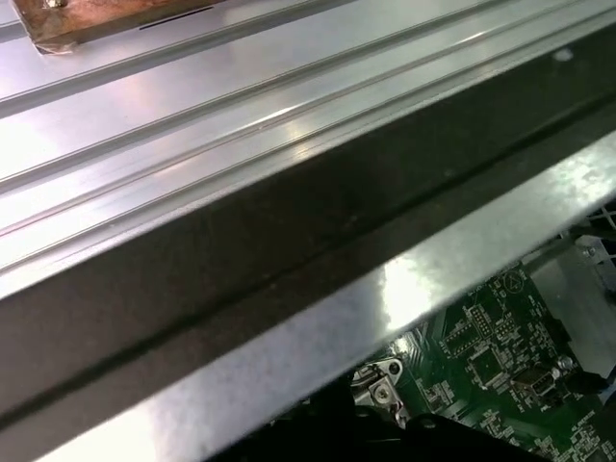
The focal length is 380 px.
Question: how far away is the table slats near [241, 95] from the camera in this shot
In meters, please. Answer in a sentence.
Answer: The camera is separated from the table slats near [241, 95] by 0.219 meters.

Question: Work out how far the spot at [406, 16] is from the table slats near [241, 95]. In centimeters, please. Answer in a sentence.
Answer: From the spot at [406, 16] to the table slats near [241, 95] it is 12.8 centimeters.

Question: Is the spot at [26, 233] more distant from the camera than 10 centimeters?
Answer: yes

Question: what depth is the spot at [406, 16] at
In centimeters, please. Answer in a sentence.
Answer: The spot at [406, 16] has a depth from the camera of 25.3 centimeters.

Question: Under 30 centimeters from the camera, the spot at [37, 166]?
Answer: yes

